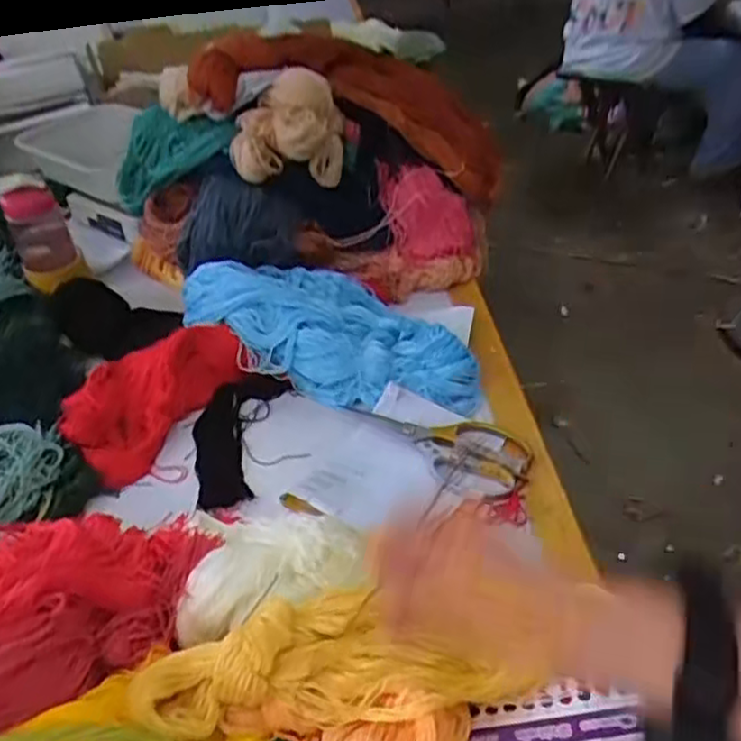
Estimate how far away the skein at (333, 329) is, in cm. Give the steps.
Opposite edges: (198, 266), (473, 413)
Actual size ≈ 38.0 cm
Apparent size = √((473 - 198)² + (413 - 266)²) = 312 px
Focal length ≈ 720 px
Depth = focal length · actual size / apparent size = 720 · 38.0 / 312 = 87.7 cm
